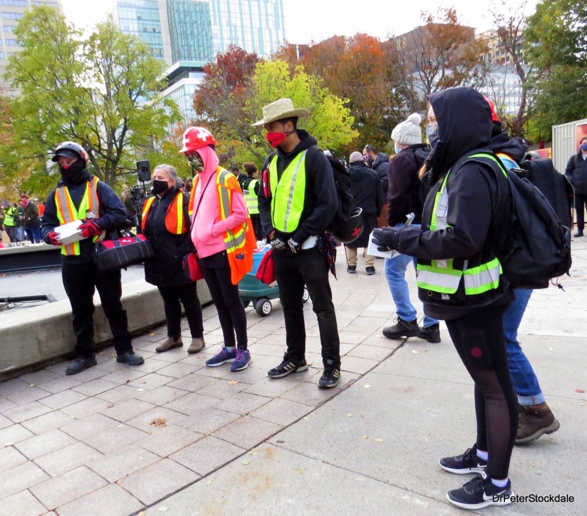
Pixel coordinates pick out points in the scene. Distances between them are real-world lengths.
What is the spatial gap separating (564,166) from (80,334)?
13.5m

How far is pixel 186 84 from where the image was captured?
7469cm

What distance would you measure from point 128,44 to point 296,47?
53.4ft

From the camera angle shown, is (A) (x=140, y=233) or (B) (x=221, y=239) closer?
(B) (x=221, y=239)

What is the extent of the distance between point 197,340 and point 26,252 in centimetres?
828

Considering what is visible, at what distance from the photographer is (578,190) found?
32.8 ft

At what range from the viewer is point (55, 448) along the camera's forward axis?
3.35 m

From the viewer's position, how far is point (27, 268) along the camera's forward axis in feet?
38.2

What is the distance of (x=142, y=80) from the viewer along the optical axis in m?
23.7

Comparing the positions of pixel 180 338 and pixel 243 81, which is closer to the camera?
pixel 180 338

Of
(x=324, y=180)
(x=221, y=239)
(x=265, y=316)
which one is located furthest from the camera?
(x=265, y=316)

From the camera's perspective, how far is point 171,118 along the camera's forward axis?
79.3 ft

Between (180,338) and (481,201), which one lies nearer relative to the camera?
(481,201)

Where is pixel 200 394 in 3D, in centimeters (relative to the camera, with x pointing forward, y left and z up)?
(402, 75, -110)

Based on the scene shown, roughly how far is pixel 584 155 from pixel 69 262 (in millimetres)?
9726

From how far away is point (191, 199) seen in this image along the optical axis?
472 cm

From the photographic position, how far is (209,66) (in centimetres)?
3228

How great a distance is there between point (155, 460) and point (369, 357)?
2111 millimetres

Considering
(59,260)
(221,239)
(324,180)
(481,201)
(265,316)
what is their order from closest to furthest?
(481,201) < (324,180) < (221,239) < (265,316) < (59,260)

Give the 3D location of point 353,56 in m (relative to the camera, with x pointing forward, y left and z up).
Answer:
(32.41, -3.93, 13.07)

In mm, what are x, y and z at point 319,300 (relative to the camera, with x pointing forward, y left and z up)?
(3891, -206, -335)

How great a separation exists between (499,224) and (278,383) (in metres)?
2.47

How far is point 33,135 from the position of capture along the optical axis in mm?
21312
